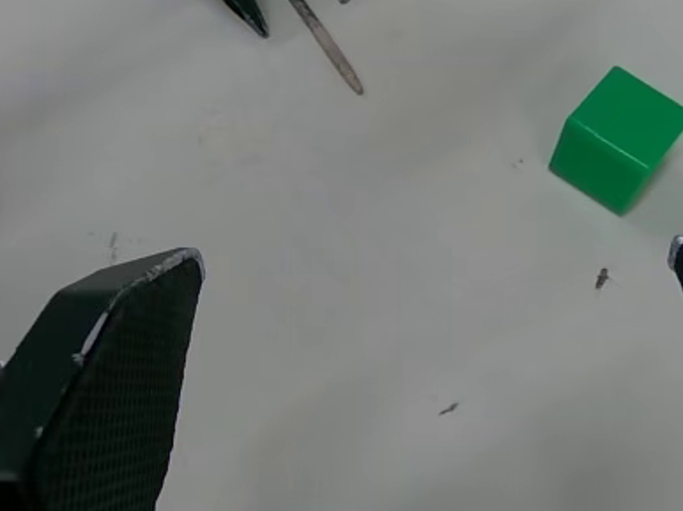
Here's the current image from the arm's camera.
The green block near (620, 138) lies at a distance from pixel (512, 41) of about 7.0 cm.
The green block near (620, 138) lies at roughly 19.8 cm from the camera.
Pixel (294, 135) is at a depth of 23.9 cm.
In this photo, of pixel (39, 356) and pixel (414, 175), the more distant one is pixel (414, 175).
Pixel (427, 442) lies at roughly 19.2 cm from the camera.
